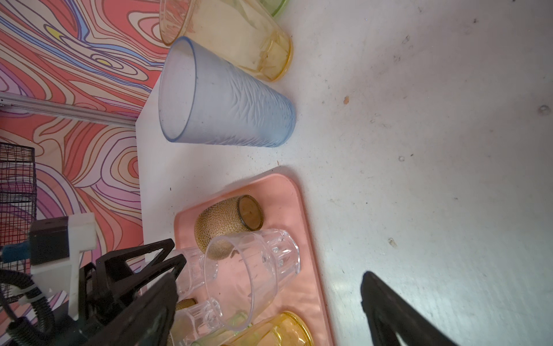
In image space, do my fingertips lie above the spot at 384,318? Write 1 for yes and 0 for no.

1

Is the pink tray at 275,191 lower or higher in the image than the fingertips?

higher

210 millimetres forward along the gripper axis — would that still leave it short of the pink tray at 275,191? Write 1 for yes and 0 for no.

0

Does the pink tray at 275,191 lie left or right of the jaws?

right

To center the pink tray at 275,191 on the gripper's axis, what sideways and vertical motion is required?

right 16 millimetres; down 55 millimetres

